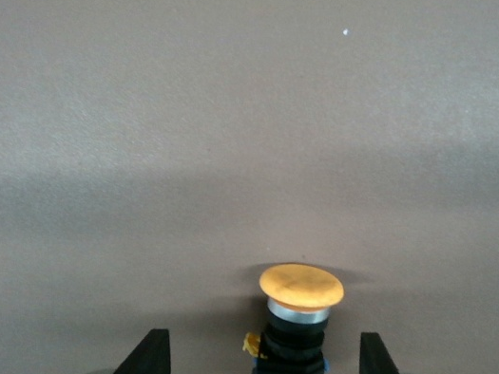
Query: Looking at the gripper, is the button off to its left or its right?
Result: right
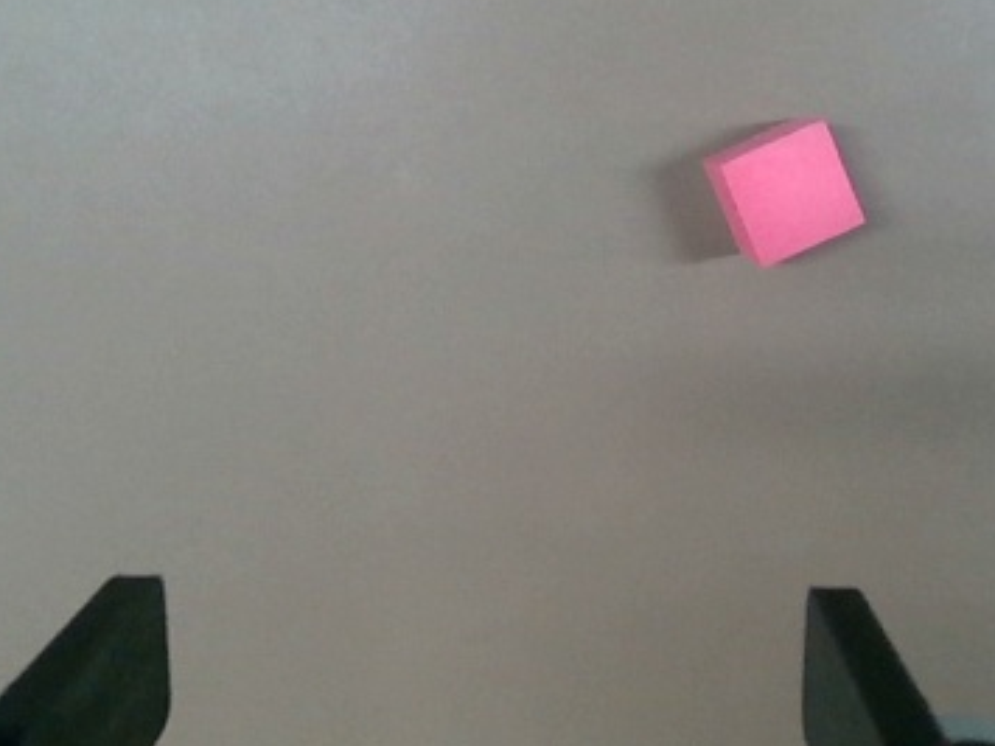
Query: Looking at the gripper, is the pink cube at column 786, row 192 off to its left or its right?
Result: right
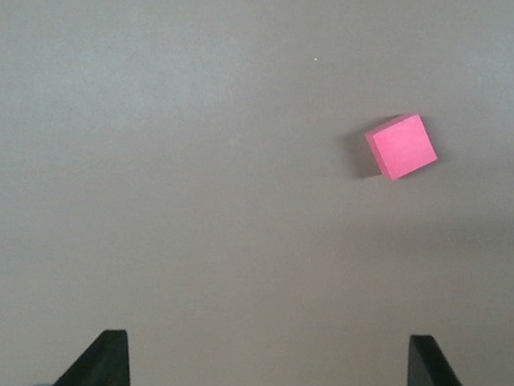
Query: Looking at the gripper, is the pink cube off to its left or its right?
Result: right
